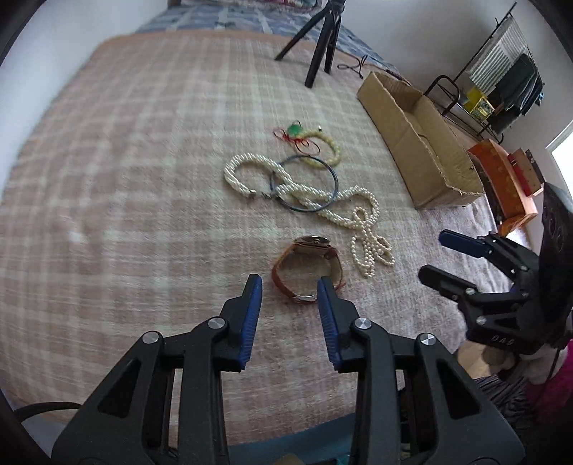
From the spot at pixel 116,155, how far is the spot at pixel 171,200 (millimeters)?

Just about 95 mm.

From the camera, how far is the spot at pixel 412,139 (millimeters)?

I'd estimate 252 mm.

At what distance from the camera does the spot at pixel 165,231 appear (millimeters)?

167 mm from the camera.

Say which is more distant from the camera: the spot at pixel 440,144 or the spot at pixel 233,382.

It would be the spot at pixel 440,144.

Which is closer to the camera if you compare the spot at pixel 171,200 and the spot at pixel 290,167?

The spot at pixel 171,200, it seems.

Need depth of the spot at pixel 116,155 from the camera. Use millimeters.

I'd estimate 175 mm.

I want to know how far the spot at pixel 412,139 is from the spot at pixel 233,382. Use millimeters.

Best guess: 341 mm.

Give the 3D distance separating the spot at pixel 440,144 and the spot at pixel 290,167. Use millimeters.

~343 mm

